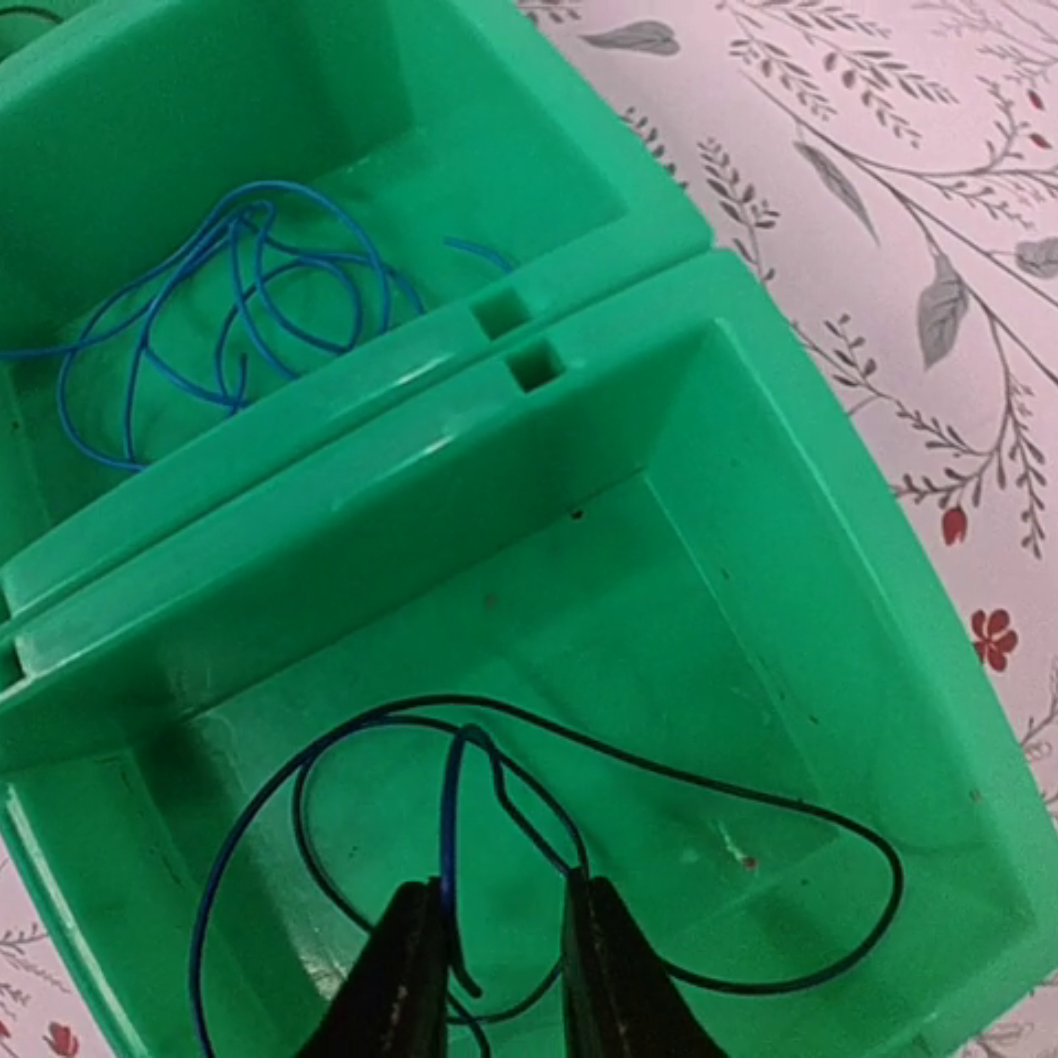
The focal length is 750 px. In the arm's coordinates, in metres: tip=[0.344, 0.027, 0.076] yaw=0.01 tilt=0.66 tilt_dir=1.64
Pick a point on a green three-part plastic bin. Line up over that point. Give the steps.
Green three-part plastic bin: pixel (285, 552)
Where the gripper would land: (517, 824)
Error right in the picture ≈ -0.028 m
Error up in the picture ≈ 0.049 m
Picture right, in the arm's axes = (cos(yaw), sin(yaw)) = (cos(0.01), sin(0.01)) = (1.000, 0.010)
Picture up, in the arm's axes = (-sin(yaw), cos(yaw)) = (-0.010, 1.000)
Move = error right * picture right + error up * picture up = -0.028 * (1.000, 0.010) + 0.049 * (-0.010, 1.000) = (-0.028, 0.049) m
Goal = tip + move = (0.344, 0.027) + (-0.028, 0.049) = (0.316, 0.076) m
Distance to move = sqrt((-0.028)^2 + 0.049^2) = 0.056 m
Lined up to begin with (within 0.02 m)? 0.056 >= 0.02, so no
